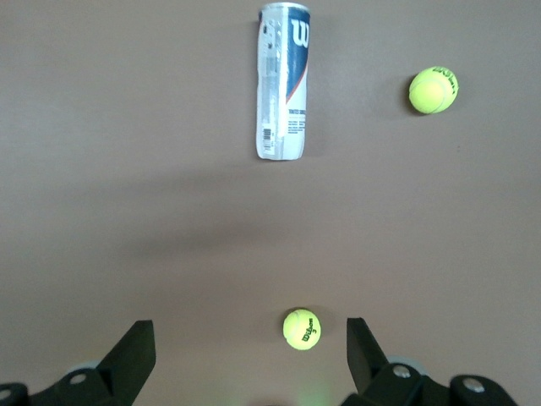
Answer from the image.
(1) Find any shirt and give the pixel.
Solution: not in frame
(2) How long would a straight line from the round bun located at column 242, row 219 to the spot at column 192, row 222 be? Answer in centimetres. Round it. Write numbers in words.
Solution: no round bun in this image
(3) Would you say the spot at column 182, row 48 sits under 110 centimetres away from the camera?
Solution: yep
